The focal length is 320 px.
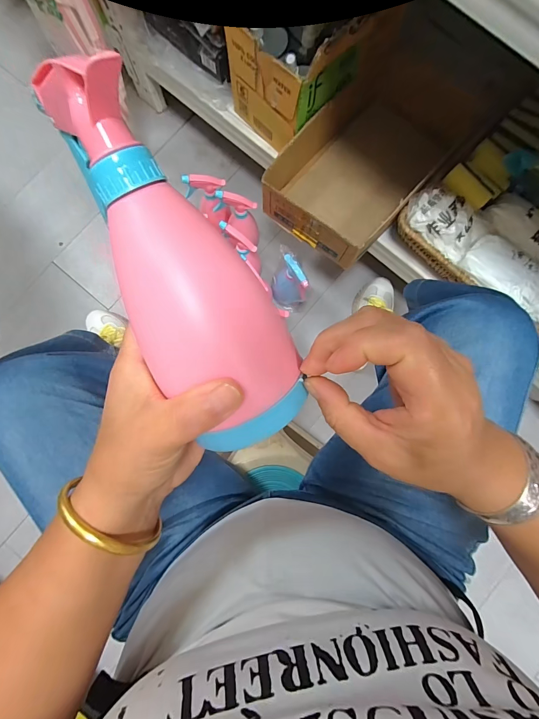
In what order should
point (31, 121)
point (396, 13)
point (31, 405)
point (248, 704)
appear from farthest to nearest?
point (31, 121), point (396, 13), point (31, 405), point (248, 704)

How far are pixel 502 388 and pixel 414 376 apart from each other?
298 millimetres

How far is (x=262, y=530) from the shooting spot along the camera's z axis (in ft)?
0.959

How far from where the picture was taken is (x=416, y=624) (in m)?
0.187

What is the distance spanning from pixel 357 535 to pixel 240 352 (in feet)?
0.735

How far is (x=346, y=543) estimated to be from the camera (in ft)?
0.918

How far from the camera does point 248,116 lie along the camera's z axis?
28.45 inches

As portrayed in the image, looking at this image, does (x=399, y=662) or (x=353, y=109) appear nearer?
(x=399, y=662)

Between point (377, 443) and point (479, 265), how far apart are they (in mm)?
621

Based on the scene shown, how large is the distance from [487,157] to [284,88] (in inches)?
17.61

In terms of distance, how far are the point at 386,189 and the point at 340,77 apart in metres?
0.232

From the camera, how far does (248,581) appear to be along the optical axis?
262 millimetres

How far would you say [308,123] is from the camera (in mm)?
632

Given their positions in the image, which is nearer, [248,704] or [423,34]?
[248,704]

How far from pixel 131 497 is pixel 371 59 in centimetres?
89.4

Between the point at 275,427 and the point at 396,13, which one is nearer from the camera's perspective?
the point at 275,427

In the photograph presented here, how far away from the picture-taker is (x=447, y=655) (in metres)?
0.167

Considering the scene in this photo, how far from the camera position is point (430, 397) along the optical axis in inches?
5.41

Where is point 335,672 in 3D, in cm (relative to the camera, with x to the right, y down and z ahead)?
(3.3, 15.8, 16.3)

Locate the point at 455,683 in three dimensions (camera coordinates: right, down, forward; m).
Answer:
(0.089, 0.155, 0.154)

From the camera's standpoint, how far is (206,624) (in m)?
0.255

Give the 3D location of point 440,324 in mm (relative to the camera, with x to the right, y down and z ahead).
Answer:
(220, -45, 415)

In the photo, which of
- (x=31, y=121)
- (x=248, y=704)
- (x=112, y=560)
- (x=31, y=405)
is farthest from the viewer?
(x=31, y=121)
